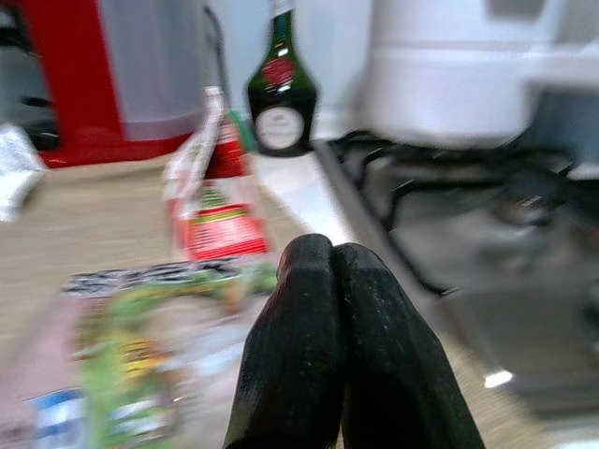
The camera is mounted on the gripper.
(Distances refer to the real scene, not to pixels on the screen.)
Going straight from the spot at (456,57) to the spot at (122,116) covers 12.6in.
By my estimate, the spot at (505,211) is 12.3in from the camera.
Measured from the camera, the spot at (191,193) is 8.5in away.
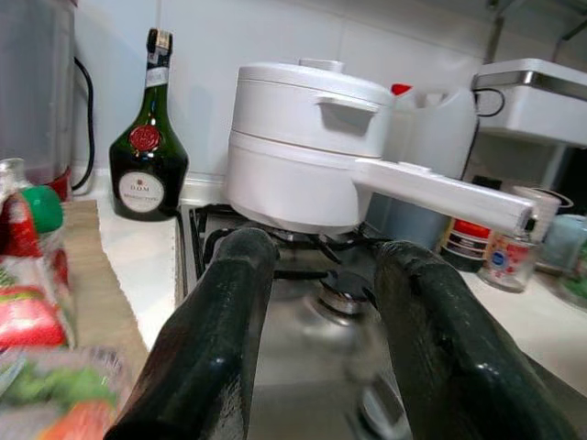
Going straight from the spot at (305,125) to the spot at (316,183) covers 2.4in.
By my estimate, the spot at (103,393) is 6.5in from the camera.
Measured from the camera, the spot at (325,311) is 12.3in away.
